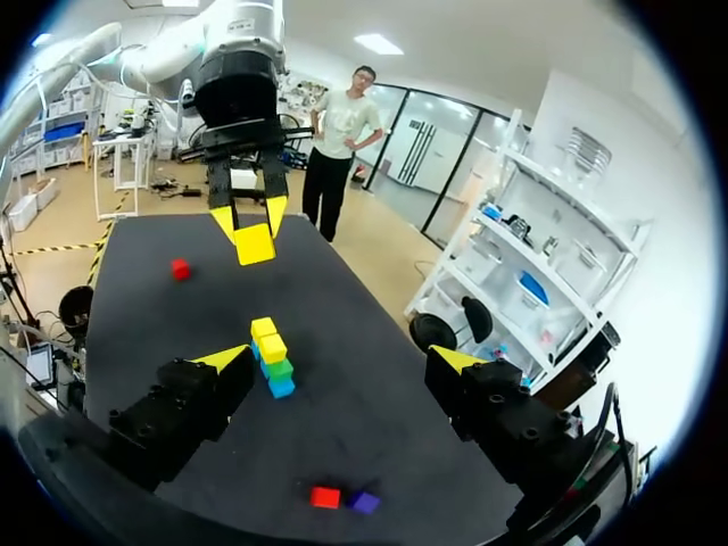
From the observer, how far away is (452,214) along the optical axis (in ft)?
10.46

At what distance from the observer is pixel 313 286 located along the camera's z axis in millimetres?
590

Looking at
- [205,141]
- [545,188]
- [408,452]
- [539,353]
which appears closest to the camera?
[205,141]

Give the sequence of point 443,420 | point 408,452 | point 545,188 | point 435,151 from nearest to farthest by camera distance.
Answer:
point 408,452, point 443,420, point 545,188, point 435,151

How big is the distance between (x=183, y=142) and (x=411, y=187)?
11.658 feet

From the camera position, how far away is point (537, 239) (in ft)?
4.46

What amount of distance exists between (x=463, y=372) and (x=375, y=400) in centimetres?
38.0

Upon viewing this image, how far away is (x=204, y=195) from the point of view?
2.18 metres

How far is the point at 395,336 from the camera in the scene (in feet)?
1.80

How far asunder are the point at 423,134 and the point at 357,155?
4.866 ft

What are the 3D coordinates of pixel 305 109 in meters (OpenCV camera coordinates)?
(-0.712, -2.590, 3.368)

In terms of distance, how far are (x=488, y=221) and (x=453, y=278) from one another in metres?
0.60

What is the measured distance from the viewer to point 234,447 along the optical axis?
235 millimetres

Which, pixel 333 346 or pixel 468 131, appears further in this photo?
pixel 468 131

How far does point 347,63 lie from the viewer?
3.05 meters

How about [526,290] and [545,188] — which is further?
[545,188]

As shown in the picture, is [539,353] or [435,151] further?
[435,151]

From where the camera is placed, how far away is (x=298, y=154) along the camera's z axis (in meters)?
3.76

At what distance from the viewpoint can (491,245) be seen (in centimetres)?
148.0

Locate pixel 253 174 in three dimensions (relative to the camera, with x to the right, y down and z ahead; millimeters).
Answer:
(-981, -934, 2228)

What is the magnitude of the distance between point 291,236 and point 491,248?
1.33m

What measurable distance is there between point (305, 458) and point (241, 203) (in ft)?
8.12

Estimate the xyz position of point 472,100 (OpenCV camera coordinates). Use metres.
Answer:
(1.735, -2.292, 2.436)
